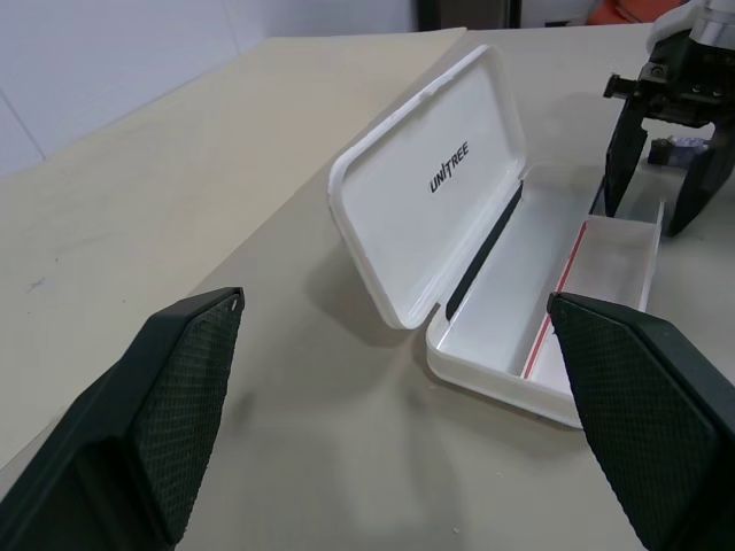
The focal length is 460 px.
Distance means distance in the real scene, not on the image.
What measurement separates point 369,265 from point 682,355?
156mm

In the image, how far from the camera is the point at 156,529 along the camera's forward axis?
0.064 meters

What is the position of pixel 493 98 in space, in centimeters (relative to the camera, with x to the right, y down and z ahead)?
(8.5, -12.1, 30.3)

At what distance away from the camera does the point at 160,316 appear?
0.076 m

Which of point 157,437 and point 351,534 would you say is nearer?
point 157,437

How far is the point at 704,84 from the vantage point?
0.804 feet

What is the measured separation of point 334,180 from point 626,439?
0.146 m

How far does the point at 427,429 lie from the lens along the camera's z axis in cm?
20.0

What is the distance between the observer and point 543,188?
12.49 inches

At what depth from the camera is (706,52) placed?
9.34 inches

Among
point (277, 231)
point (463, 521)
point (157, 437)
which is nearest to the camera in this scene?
point (157, 437)

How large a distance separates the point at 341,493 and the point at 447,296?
114 millimetres

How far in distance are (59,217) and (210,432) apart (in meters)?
0.484

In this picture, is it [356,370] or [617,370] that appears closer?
[617,370]

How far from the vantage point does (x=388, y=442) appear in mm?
197

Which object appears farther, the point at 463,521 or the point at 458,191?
the point at 458,191

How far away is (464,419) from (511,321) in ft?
0.207

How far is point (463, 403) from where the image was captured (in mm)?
207

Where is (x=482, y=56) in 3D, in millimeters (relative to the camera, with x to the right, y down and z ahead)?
(73, -139, 282)

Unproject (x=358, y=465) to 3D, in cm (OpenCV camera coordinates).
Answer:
(-0.4, 8.0, 19.1)

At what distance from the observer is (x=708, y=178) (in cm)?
25.5

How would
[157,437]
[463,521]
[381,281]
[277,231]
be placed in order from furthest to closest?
[277,231], [381,281], [463,521], [157,437]

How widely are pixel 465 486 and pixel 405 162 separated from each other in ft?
0.498
